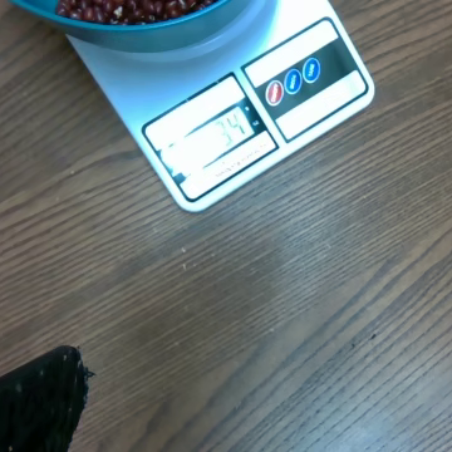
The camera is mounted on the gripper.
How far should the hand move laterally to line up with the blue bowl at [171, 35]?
6 centimetres to the left

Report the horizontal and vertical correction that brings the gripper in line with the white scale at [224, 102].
4 centimetres to the left, 3 centimetres up

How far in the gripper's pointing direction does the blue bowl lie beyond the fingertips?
15 centimetres

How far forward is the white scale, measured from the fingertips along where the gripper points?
19 centimetres

